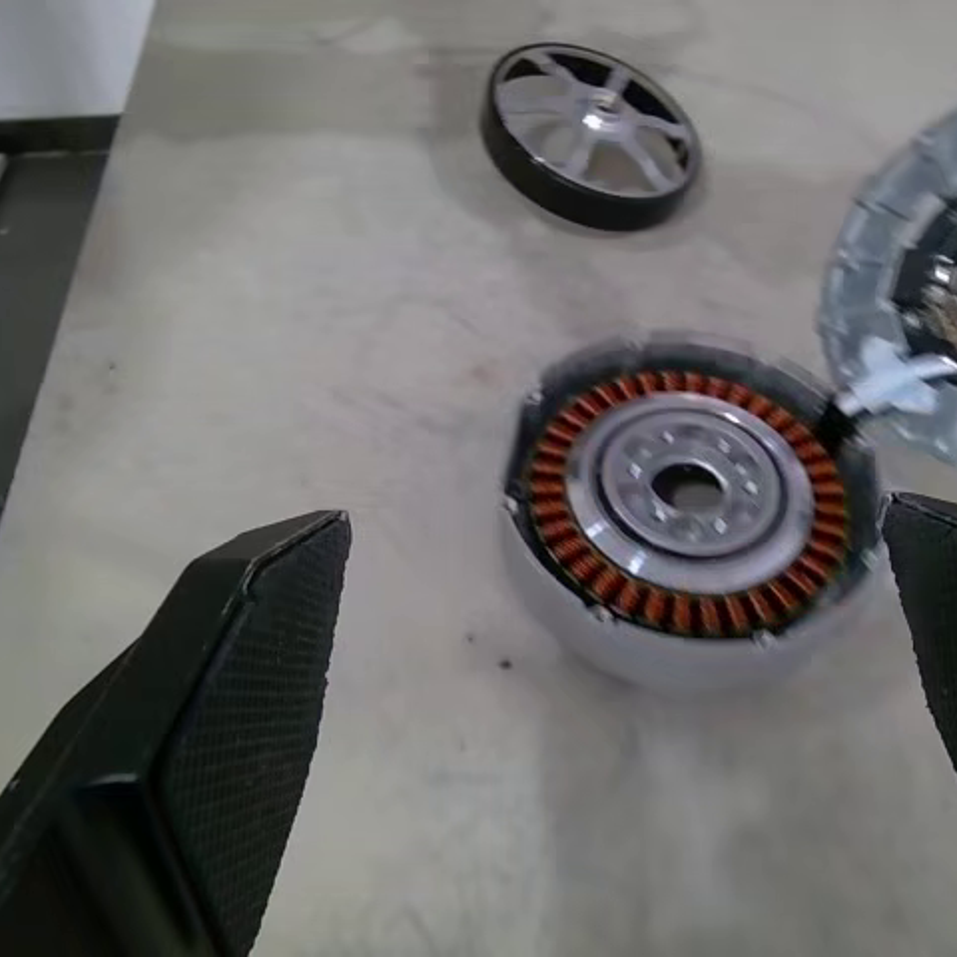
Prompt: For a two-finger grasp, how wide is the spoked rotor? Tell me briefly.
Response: About 3.3 inches, judging by the image.

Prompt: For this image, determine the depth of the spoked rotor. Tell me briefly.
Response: 11.1 inches or so.

